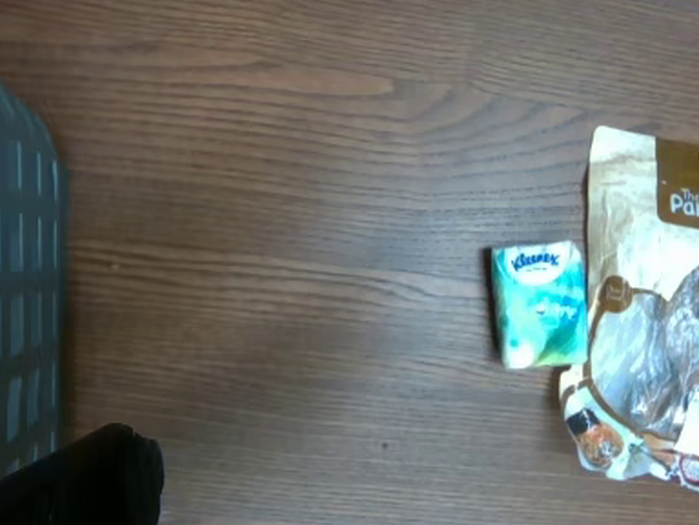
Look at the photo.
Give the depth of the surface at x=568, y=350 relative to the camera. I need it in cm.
34.4 centimetres
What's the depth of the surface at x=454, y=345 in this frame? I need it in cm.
38.0 centimetres
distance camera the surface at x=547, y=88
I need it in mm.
382 millimetres
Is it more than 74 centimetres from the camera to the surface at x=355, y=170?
no
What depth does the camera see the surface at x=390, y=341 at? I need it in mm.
379 millimetres
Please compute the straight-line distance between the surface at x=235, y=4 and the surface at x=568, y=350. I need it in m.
0.299 metres
